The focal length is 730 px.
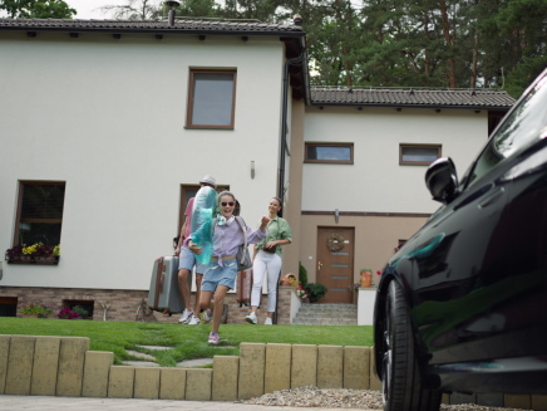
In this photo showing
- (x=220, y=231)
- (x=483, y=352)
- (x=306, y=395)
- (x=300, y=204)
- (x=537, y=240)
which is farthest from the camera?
(x=300, y=204)

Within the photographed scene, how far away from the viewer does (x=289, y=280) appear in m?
15.9

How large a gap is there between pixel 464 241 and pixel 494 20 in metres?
23.2

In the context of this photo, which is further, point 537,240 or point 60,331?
point 60,331

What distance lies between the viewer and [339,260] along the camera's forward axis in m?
20.2

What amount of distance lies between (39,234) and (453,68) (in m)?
21.0

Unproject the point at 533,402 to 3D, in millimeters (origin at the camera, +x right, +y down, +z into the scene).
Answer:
(1925, 1457, 5296)

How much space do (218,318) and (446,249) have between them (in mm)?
4744

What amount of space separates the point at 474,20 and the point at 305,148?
519 inches

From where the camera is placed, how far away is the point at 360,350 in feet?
19.0

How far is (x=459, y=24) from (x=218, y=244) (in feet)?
87.9

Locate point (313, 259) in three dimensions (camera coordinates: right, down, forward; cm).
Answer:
(109, 149, 2006)

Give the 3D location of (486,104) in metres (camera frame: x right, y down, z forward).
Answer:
(5.85, -2.76, 19.76)

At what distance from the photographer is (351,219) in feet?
66.1

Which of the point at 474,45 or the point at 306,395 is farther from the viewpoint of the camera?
the point at 474,45

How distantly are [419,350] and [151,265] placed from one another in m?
12.9

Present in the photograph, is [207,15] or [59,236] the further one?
[207,15]

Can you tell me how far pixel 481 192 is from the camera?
8.03 feet

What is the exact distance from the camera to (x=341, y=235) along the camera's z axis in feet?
66.2

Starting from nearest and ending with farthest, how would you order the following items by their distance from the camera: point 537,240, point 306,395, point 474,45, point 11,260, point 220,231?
1. point 537,240
2. point 306,395
3. point 220,231
4. point 11,260
5. point 474,45

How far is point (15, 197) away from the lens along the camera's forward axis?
16.2 meters

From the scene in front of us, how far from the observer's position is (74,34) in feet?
54.9

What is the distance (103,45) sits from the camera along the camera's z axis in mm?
16756
